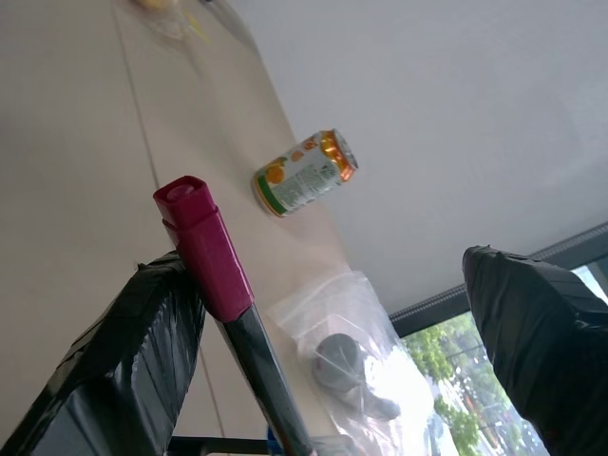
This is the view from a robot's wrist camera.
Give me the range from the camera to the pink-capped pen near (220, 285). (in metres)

Depth: 0.077 metres.

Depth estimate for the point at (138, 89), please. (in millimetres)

The camera is 301 millimetres from the point at (138, 89).

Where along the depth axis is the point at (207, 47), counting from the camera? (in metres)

0.486 metres, roughly.

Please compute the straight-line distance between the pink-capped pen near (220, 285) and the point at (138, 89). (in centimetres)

My estimate is 28.1 centimetres.

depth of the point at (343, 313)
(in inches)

Estimated at 14.4 inches.

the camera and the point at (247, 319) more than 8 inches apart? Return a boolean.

false

